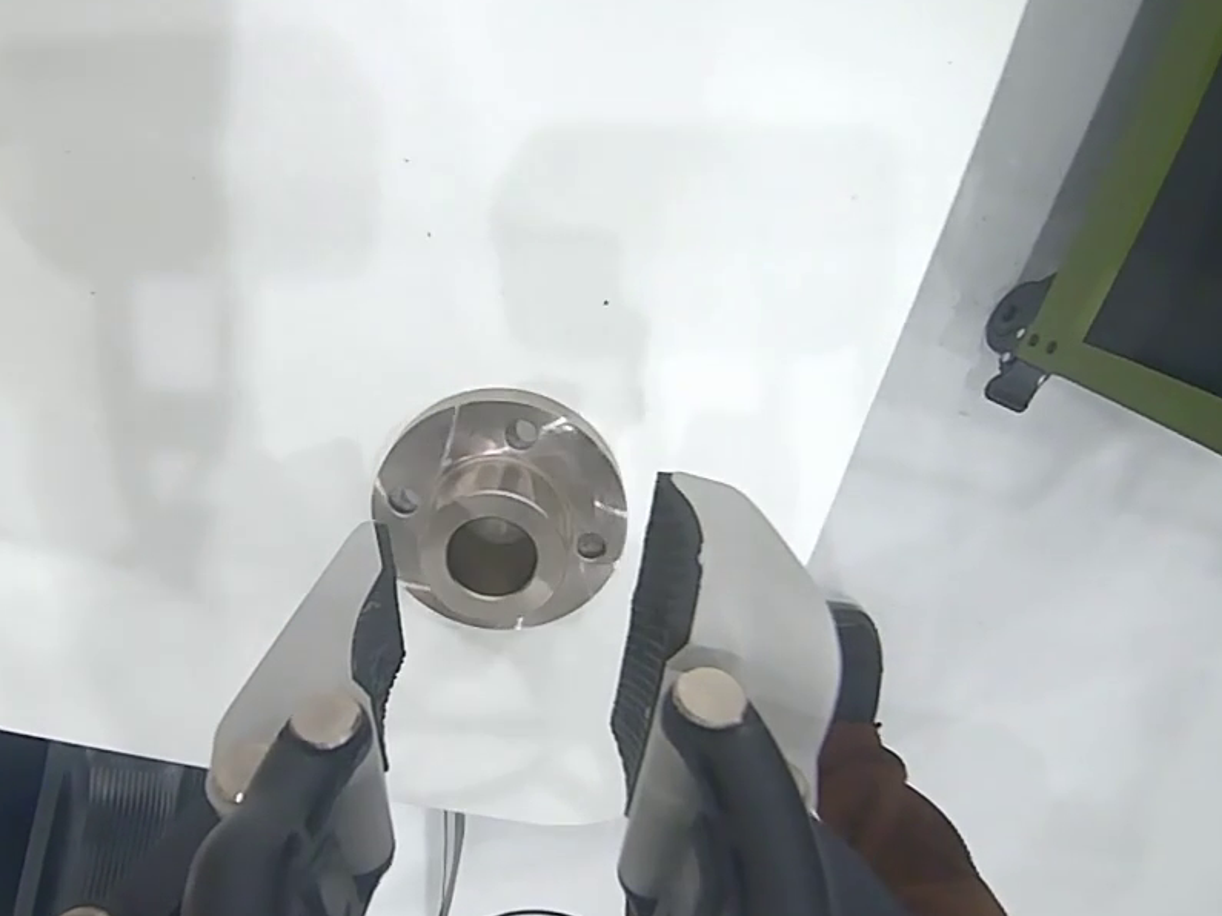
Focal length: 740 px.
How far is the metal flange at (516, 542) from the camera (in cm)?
15.9
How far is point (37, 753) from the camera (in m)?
0.646
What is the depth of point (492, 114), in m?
0.128
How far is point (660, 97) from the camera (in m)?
0.124
